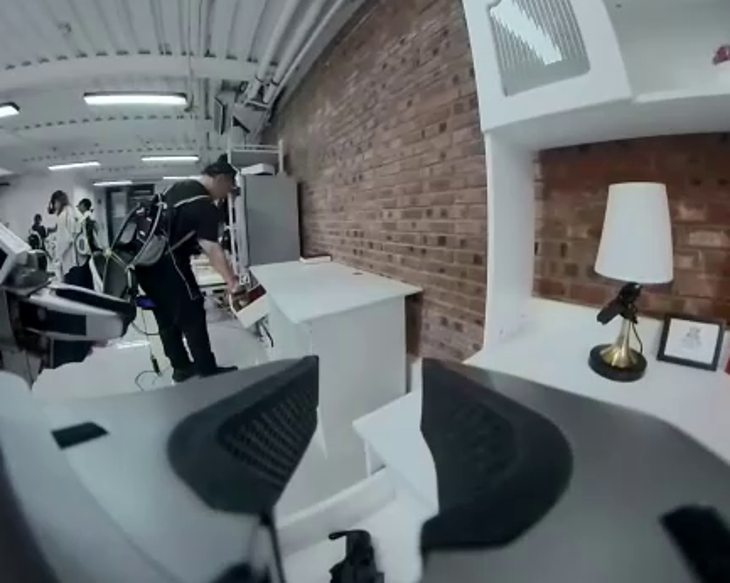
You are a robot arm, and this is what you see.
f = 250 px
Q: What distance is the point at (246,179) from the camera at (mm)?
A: 2008 mm.
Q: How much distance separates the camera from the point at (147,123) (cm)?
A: 289.4 cm.
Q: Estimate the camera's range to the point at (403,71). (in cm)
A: 93.8 cm.
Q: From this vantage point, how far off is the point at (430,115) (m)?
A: 0.894 m.
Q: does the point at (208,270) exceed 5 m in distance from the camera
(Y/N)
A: N.
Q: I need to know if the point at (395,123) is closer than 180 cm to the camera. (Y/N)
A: Y.
